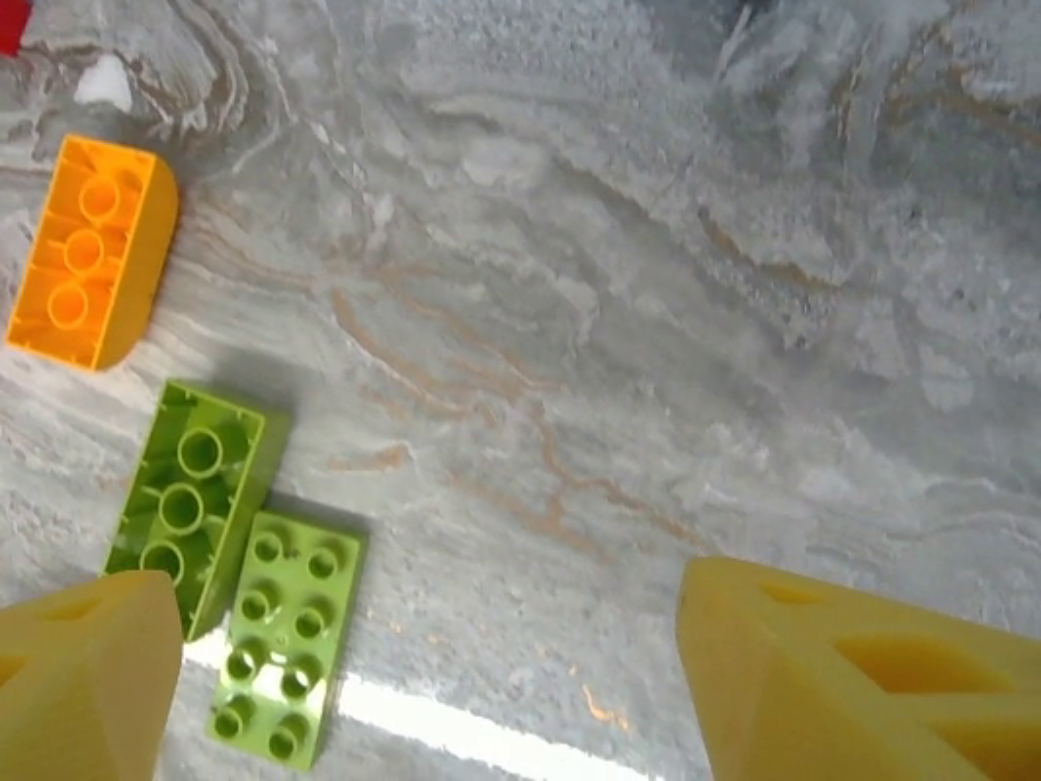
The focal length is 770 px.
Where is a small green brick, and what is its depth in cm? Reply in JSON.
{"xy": [301, 567], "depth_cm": 20.5}
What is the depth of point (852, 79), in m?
0.198
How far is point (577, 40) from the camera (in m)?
0.214
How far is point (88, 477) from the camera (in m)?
0.234
